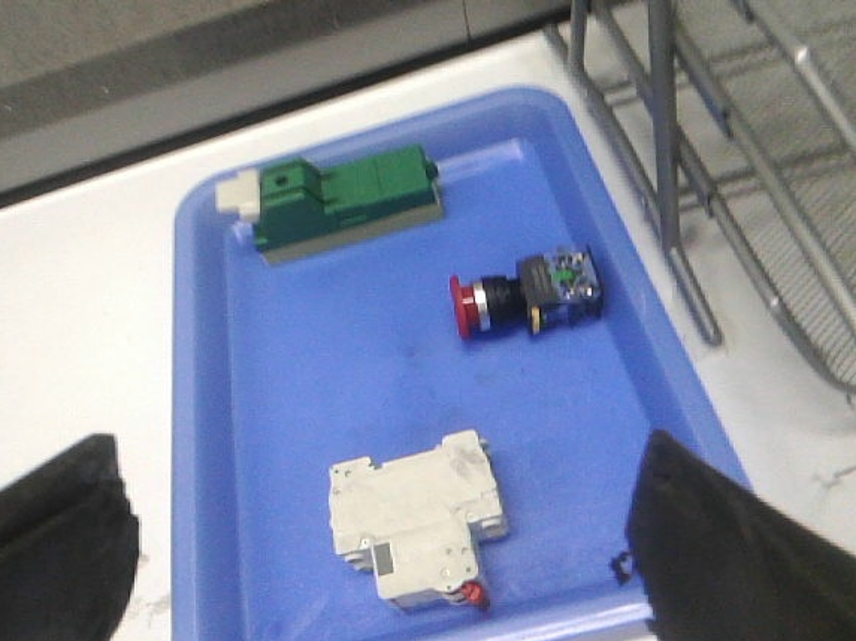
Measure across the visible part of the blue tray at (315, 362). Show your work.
Actual span: about 25.7 cm
Opposite edges: (173, 451), (673, 331)
Span in pixels = sqrt((673 - 173)^2 + (451 - 331)^2) = 514 px
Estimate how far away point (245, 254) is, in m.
0.48
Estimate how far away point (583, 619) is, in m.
0.29
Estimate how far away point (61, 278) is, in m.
0.51
